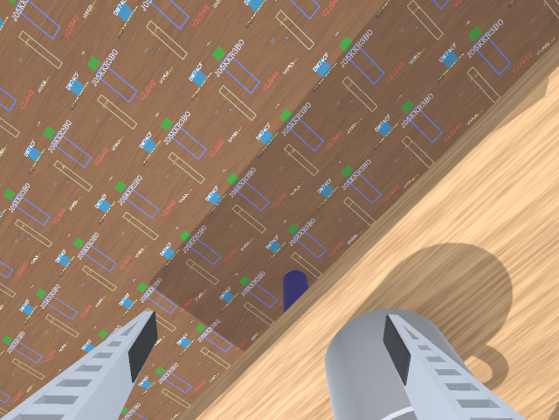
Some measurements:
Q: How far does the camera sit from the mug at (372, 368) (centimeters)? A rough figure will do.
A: approx. 18 cm
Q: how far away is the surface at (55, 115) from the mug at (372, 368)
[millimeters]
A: approx. 1144 mm
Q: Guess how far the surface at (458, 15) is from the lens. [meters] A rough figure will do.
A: approx. 0.89 m
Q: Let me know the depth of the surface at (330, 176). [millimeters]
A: approx. 1019 mm
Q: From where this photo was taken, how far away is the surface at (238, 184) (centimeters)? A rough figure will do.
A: approx. 103 cm
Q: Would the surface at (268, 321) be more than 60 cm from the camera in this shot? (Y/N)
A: Y
